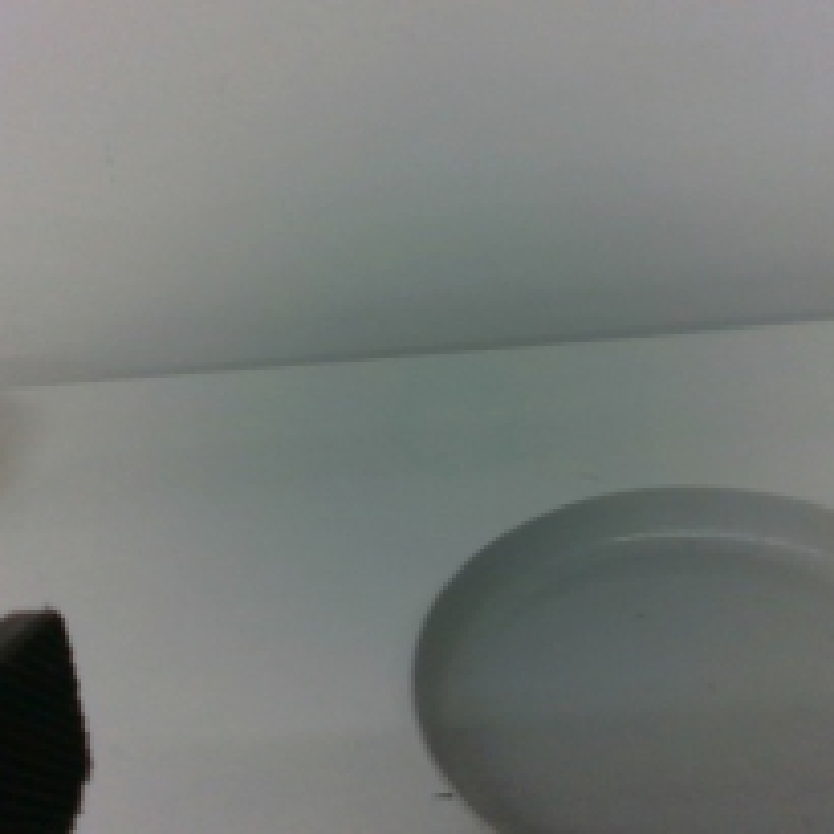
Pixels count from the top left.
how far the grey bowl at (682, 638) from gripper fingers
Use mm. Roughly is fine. Roughly 269 millimetres
